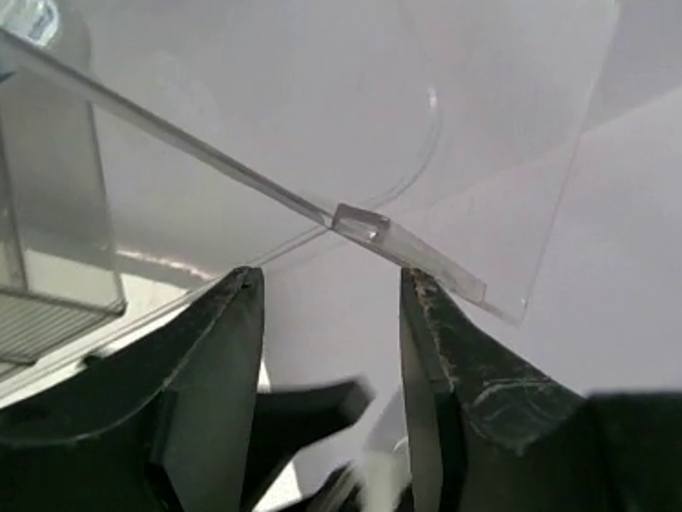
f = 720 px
1. What's the depth to point (95, 412) in cm? Answer in JSON.
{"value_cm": 7.5}
2. how far point (378, 181) from point (95, 412)
In cm, please. Answer in JSON.
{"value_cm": 59.1}
3. how far away is point (103, 374) from the camera in this shot
In cm, please. Answer in JSON.
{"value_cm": 9.1}
4. How far away does point (438, 438) sit from the point where this was shot in cm? Answer in JSON.
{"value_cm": 8.4}
5. Find the distance between point (378, 181) and the camera. In cm, please. Answer in JSON.
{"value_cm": 65.7}
